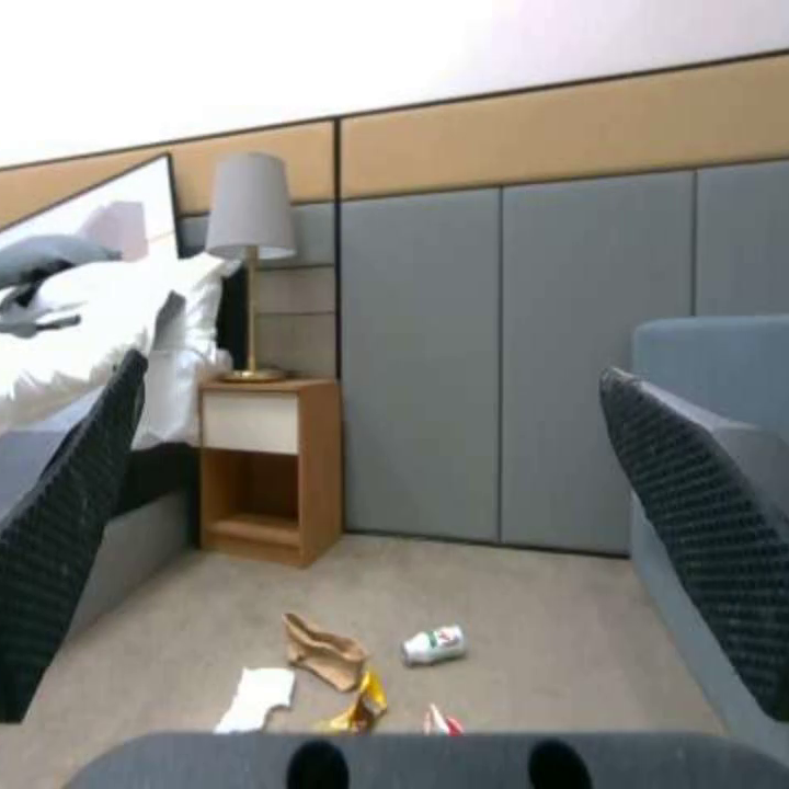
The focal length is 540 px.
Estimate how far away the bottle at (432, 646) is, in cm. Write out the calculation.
Physical size ≈ 13.3 cm
Opposite edges: (402, 654), (464, 638)
Size in pixels = sqrt((464 - 402)^2 + (654 - 638)^2) = 64 px
Depth = focal length * physical size / size in pixels = 540 * 13.3 / 64 = 112.2 cm
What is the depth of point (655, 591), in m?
1.250
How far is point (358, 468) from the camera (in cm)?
183.7
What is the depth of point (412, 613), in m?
1.287
